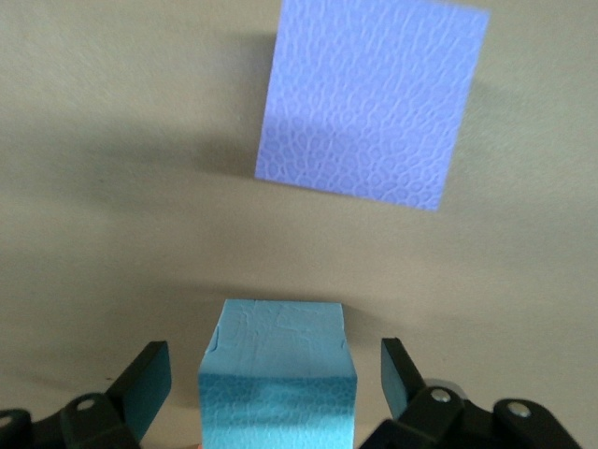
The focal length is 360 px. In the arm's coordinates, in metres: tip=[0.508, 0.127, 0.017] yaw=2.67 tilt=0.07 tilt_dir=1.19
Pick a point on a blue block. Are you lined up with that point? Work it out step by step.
Blue block: at (277, 383)
Where the gripper would land: (277, 357)
Error right in the image ~ 0.003 m
Error up in the image ~ 0.010 m (measured parallel to the ground, though from here the point appears below the landing spot)
Image right, in the arm's axes = (cos(yaw), sin(yaw)) = (cos(2.67), sin(2.67)) = (-0.891, 0.454)
Image up, in the arm's axes = (-sin(yaw), cos(yaw)) = (-0.454, -0.891)
Move = error right * image right + error up * image up = 0.003 * (-0.891, 0.454) + 0.010 * (-0.454, -0.891) = (-0.007, -0.008) m
Target = tip + move = (0.508, 0.127) + (-0.007, -0.008) = (0.501, 0.119) m
Length of the move = sqrt((-0.007)**2 + (-0.008)**2) = 0.011 m
Lined up (within 0.02 m)? 0.011 < 0.02, so yes
